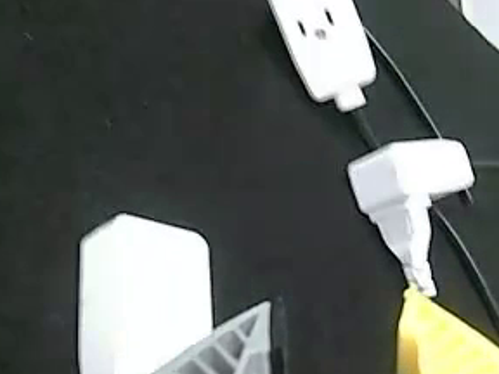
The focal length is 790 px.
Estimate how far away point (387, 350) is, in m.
0.283
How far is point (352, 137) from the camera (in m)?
0.326
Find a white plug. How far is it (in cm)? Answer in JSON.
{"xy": [311, 2], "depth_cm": 30.6}
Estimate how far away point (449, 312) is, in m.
0.322
